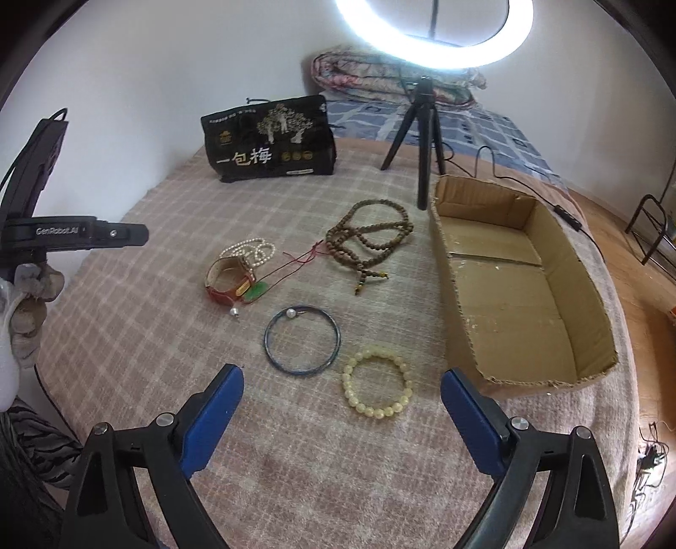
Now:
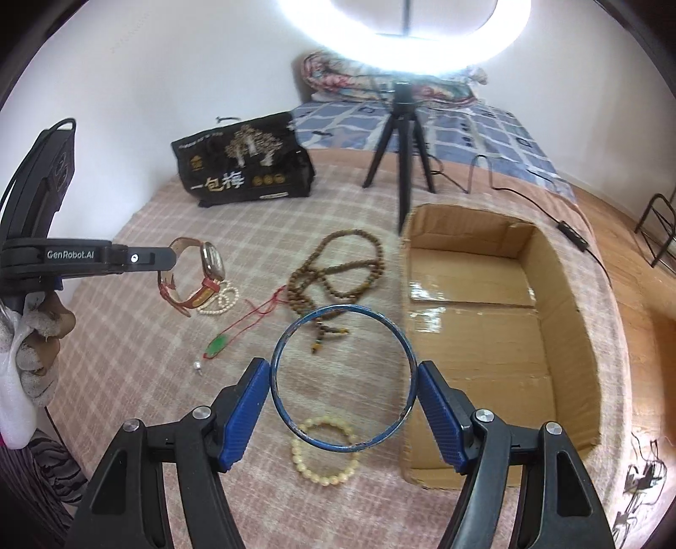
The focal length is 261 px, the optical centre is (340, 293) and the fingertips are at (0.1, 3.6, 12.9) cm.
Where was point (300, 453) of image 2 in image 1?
[352, 387]
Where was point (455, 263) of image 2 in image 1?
[471, 227]
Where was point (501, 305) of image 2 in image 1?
[514, 262]
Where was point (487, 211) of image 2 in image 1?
[496, 184]
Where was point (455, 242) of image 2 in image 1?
[470, 211]
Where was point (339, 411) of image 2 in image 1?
[387, 344]
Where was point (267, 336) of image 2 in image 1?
[309, 281]
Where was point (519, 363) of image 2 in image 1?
[535, 307]
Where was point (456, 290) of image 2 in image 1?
[475, 248]
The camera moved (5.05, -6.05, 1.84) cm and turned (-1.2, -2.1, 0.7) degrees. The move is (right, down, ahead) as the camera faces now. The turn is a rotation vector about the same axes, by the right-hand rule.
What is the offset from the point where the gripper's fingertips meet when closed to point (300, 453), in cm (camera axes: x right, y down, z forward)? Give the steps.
Same point in image 1: (352, 387)
Lens distortion: too large to triangulate
Depth ≈ 18.4 cm
Right of the camera ≈ -3.3 cm
Down from the camera ≈ 13.3 cm
From the fingertips = (right, down, depth) - fingertips = (-3.3, 13.3, 18.4) - (0.1, 3.6, 12.9) = (-3.4, 9.7, 5.5) cm
Would the fingertips close on that exact spot? no
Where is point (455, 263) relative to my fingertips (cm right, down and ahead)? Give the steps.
Same point in image 1: (471, 227)
Lens distortion: too large to triangulate
Depth ≈ 28.2 cm
Right of the camera ≈ 13.5 cm
Down from the camera ≈ -3.5 cm
From the fingertips = (right, down, depth) - fingertips = (13.5, -3.5, 28.2) - (0.1, 3.6, 12.9) = (13.4, -7.1, 15.3) cm
Would the fingertips close on that exact spot? no
